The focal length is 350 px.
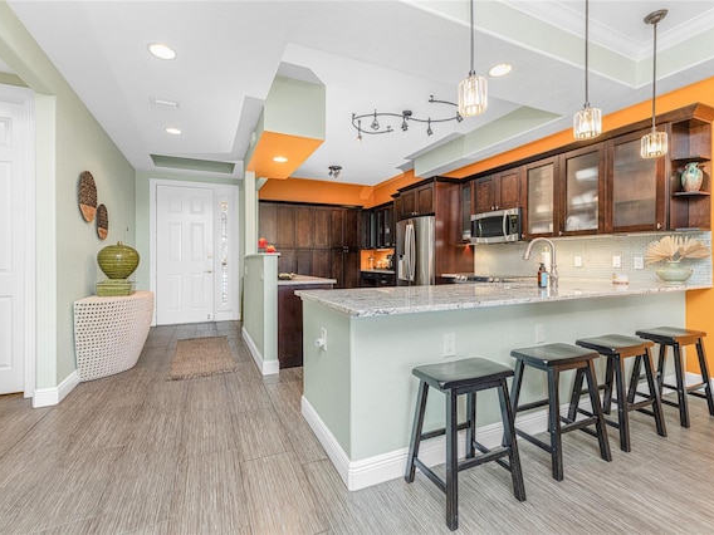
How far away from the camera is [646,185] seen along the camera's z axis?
3.00 m

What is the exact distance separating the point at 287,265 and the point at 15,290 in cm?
438

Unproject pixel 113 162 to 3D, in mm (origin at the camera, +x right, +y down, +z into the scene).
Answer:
(-2958, -1274, 4158)

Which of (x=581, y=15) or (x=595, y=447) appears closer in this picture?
(x=595, y=447)

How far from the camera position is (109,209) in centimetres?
401

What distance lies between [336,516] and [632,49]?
3952 mm

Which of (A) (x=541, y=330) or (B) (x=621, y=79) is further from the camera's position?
(B) (x=621, y=79)

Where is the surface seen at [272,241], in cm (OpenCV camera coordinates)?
(-163, -49, 663)

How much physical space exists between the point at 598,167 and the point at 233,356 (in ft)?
13.8

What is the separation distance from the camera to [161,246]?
5.62m

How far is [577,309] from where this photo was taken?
96.7 inches

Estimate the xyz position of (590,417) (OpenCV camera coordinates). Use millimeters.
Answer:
(1395, 901, 2127)

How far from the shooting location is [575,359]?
1847mm

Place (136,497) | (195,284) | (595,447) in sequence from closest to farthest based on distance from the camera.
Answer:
1. (136,497)
2. (595,447)
3. (195,284)

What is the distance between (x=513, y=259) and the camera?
4670 mm

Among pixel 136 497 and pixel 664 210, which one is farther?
pixel 664 210

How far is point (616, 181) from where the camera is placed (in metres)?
3.23

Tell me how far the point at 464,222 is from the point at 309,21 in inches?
145

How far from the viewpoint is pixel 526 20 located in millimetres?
2399

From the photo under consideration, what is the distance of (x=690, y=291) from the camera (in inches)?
122

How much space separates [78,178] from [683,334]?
493 cm

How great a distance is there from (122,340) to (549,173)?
468 cm

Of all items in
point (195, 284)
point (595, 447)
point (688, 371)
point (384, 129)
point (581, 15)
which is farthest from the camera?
point (195, 284)
